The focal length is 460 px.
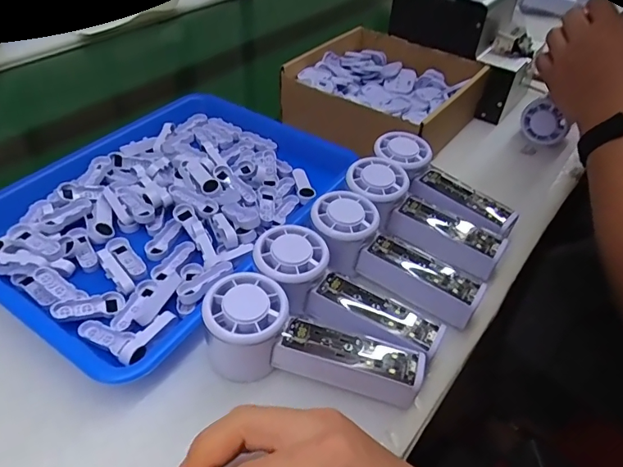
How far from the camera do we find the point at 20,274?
0.38 meters

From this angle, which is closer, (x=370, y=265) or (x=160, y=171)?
(x=370, y=265)

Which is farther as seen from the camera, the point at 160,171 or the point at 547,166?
the point at 547,166

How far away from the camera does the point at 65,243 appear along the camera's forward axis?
0.40 meters

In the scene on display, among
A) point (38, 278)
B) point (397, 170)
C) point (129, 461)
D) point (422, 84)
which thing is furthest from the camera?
point (422, 84)

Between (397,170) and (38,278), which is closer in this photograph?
(38,278)

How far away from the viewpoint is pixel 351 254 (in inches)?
15.25

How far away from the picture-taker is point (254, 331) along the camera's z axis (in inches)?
11.93

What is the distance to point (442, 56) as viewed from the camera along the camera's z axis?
61.7 centimetres

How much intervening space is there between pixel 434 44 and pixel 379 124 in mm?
191

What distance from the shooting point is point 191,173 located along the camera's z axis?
18.04 inches

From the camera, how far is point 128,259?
1.336ft

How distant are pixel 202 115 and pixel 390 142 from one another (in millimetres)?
251

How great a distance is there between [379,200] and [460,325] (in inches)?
5.04

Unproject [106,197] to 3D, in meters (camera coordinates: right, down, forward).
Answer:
(-0.195, -0.035, 0.436)

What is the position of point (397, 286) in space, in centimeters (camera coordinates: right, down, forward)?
(7.1, 4.4, 38.0)

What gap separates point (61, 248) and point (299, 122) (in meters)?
0.32

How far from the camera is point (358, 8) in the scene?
1073mm

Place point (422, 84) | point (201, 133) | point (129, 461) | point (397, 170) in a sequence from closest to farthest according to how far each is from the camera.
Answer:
1. point (129, 461)
2. point (397, 170)
3. point (201, 133)
4. point (422, 84)

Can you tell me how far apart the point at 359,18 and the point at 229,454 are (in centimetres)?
107.4

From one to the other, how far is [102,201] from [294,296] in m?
0.21

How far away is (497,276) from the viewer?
1.357 feet

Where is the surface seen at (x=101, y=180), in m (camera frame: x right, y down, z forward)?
(-0.217, -0.055, 0.471)
